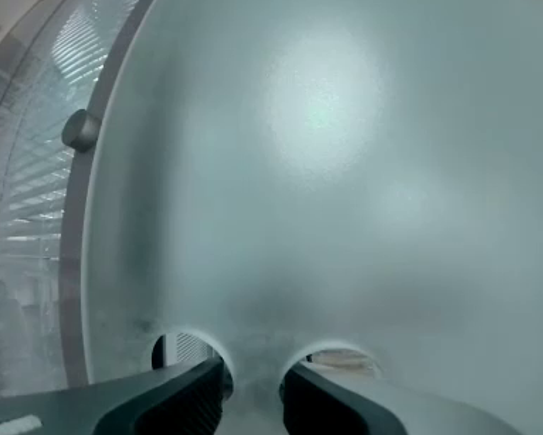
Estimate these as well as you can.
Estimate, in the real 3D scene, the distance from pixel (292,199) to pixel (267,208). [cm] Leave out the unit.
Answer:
1.5
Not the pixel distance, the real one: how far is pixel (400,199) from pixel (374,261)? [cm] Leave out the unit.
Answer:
3.9
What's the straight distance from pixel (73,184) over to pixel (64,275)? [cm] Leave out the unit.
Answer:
6.4
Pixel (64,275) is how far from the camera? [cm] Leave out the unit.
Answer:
10.2
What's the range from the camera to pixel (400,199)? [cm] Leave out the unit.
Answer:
11.5
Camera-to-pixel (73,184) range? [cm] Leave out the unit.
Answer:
11.9
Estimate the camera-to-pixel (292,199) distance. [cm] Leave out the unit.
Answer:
11.8
